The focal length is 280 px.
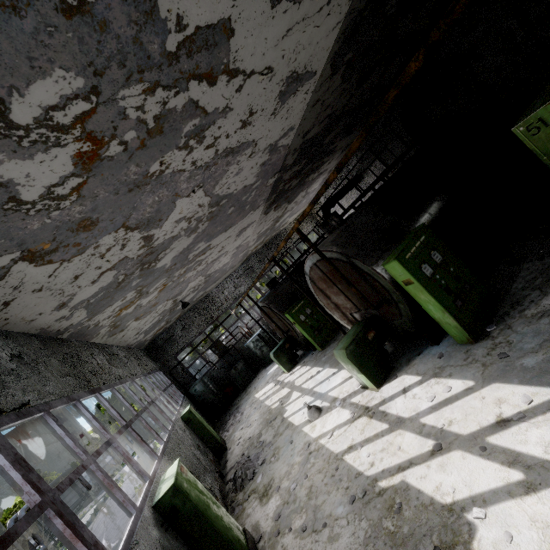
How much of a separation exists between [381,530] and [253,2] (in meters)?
8.00

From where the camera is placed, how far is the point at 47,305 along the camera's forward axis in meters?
5.96

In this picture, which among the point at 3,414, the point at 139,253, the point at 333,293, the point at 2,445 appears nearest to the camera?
the point at 2,445

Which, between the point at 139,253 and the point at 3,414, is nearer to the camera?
the point at 3,414

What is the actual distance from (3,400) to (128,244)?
143 inches

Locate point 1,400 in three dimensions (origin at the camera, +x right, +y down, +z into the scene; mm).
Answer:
(-3882, 1773, 3900)

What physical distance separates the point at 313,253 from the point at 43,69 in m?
6.38

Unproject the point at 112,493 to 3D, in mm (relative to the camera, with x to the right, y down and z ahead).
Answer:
(-2679, 3598, 4523)

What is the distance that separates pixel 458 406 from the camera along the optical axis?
4.88 meters

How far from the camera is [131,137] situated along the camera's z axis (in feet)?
13.5

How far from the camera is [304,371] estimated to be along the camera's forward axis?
1261cm

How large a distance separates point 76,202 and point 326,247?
18.1ft

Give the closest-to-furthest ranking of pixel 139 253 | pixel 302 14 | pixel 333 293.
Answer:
pixel 302 14
pixel 139 253
pixel 333 293

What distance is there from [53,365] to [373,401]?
24.5ft

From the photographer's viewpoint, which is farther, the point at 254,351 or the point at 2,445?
the point at 254,351

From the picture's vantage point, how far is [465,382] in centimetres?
518

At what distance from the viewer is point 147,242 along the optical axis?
716 cm

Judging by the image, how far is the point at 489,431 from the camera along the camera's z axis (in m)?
4.12

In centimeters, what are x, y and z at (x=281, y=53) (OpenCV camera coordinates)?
(12, -422, 525)

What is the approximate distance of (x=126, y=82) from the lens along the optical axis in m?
3.42

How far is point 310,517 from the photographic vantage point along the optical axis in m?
5.45

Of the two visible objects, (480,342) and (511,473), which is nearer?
(511,473)

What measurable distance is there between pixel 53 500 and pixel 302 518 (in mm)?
4524
